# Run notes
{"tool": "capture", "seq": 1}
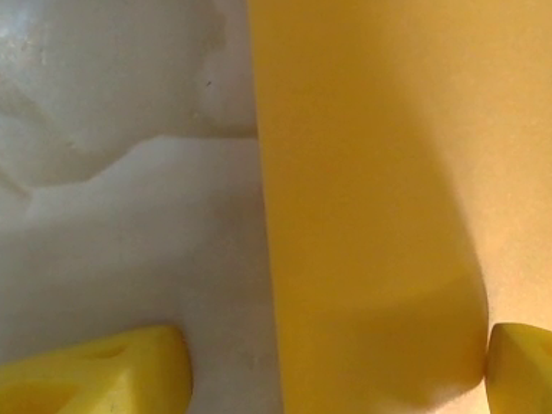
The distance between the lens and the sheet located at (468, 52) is 0.089 meters.
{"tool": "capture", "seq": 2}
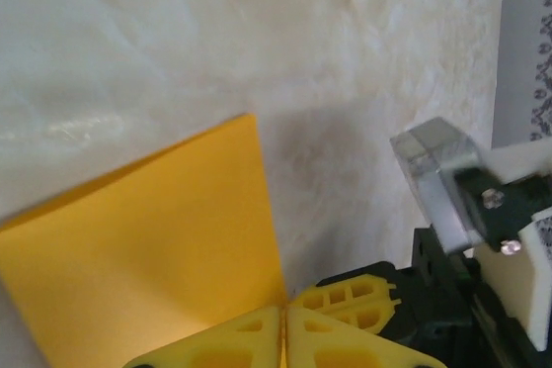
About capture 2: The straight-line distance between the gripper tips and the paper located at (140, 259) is 0.057 meters.
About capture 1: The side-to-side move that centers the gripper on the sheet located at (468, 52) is 0.021 meters to the right.
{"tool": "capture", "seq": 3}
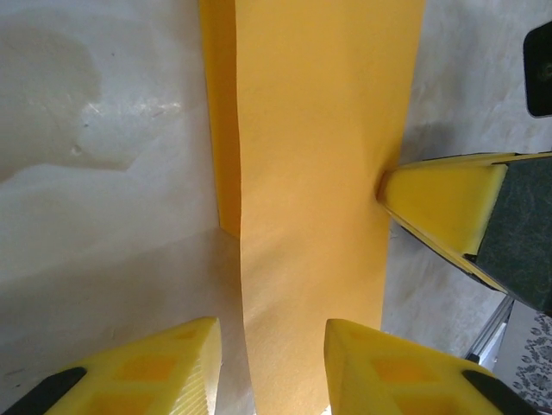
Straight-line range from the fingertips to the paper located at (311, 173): 0.052 meters.
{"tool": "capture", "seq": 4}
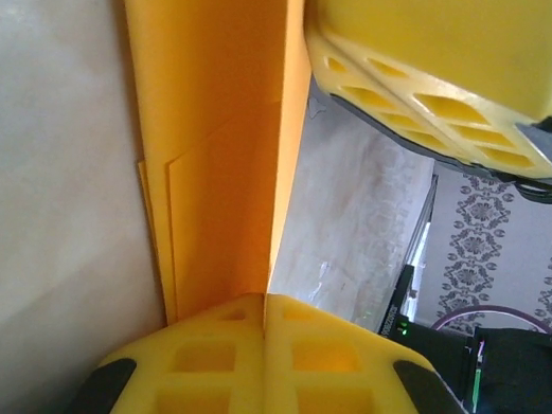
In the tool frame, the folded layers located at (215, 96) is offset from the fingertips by 0.008 meters to the left, 0.053 meters up and 0.007 meters back.
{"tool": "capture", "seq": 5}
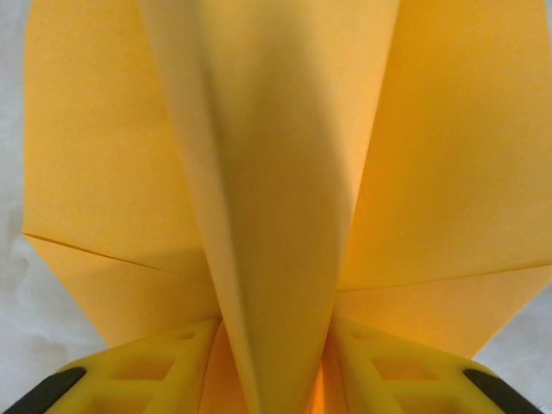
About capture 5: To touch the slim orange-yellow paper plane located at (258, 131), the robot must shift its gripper 0.003 meters to the left, 0.057 meters up and 0.006 meters back.
